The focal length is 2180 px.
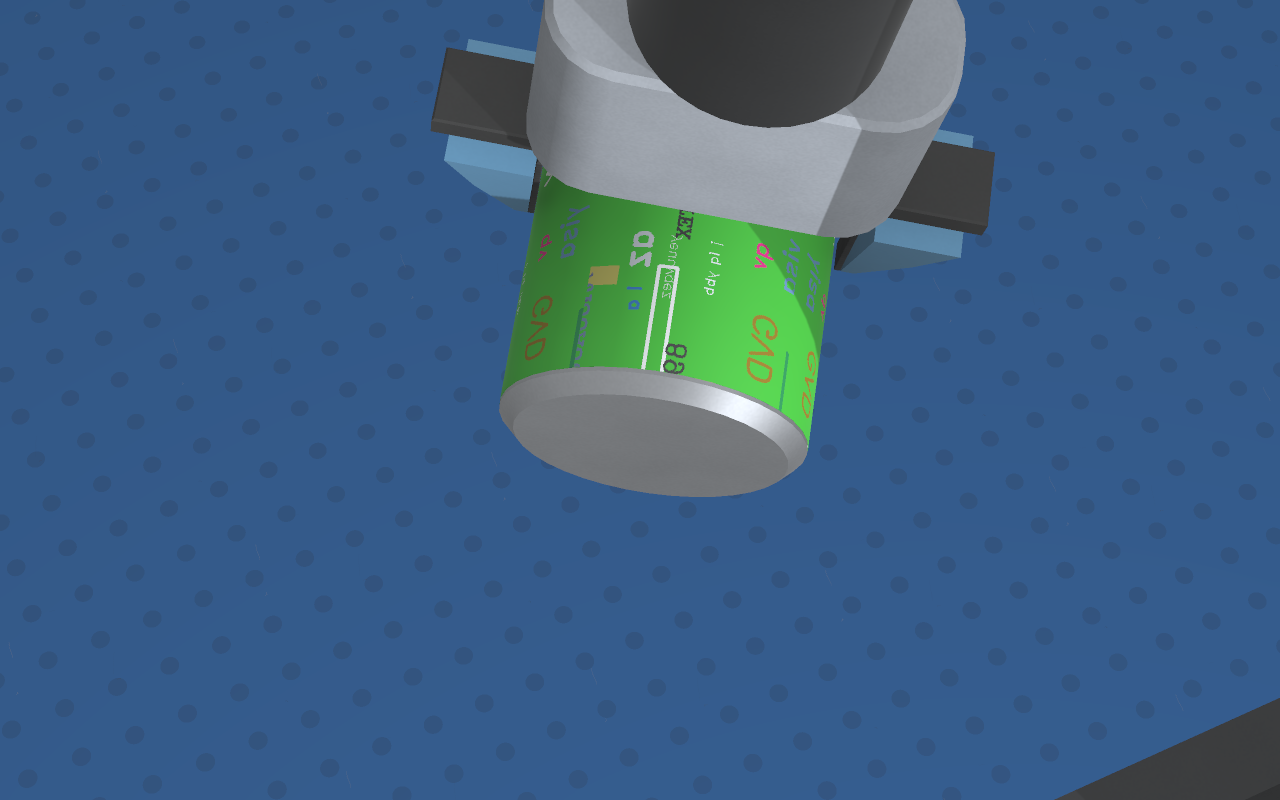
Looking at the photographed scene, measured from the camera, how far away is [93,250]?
167.4 cm

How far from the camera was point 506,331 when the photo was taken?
1.647 metres

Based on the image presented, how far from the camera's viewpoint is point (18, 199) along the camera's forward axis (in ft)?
5.556

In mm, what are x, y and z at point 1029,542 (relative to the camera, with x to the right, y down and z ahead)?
(281, 103, 1576)

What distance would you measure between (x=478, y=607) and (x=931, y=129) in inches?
44.91

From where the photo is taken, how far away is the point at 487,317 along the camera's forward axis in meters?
1.653

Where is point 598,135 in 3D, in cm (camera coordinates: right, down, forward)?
(-0.9, -5.4, 45.0)

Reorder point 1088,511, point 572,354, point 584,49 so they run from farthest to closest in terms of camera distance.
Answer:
point 1088,511, point 572,354, point 584,49

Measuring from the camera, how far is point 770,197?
0.464 m

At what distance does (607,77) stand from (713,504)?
116.8 centimetres

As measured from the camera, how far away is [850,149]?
43.9cm

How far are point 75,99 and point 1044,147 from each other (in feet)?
2.524

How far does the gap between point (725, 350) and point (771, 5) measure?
12.3cm

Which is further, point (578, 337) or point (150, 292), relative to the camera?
point (150, 292)

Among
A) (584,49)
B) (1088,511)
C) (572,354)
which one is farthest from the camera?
(1088,511)

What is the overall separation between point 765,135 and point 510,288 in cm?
123.2

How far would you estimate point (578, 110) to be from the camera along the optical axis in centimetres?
44.3

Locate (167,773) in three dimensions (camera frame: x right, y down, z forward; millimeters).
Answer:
(-323, 255, 1491)

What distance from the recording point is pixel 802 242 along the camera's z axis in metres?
0.512

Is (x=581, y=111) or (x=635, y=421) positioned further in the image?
(x=635, y=421)

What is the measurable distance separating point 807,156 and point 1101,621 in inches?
45.75

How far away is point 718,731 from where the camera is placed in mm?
1510

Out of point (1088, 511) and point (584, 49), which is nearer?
point (584, 49)
